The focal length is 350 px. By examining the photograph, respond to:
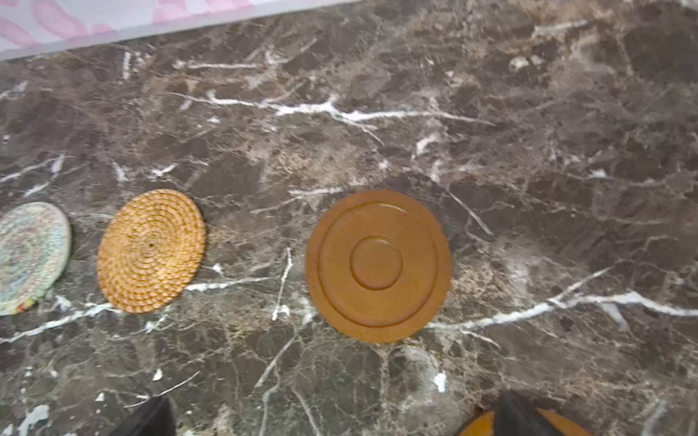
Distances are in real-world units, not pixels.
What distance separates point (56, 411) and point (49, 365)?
38mm

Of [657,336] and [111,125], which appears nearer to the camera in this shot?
[657,336]

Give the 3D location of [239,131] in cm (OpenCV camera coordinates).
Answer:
(-10.9, -7.9, 33.2)

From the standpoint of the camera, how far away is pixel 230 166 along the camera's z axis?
0.321m

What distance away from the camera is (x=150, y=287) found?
0.288 metres

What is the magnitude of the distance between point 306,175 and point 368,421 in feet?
0.609

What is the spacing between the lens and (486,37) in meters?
0.323

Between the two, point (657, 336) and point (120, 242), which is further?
point (120, 242)

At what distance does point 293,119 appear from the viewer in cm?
32.7

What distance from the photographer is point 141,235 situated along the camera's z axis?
0.307 metres

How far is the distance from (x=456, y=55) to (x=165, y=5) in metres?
0.349

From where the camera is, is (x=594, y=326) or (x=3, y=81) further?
(x=3, y=81)

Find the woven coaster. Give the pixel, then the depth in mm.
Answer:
(21, 258), 318 mm

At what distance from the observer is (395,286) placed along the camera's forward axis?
0.255 m

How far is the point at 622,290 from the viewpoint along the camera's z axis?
242 millimetres

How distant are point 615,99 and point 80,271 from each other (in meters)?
0.482

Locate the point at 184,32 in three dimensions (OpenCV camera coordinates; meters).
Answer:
(-0.194, -0.204, 0.394)

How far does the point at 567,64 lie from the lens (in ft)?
0.990
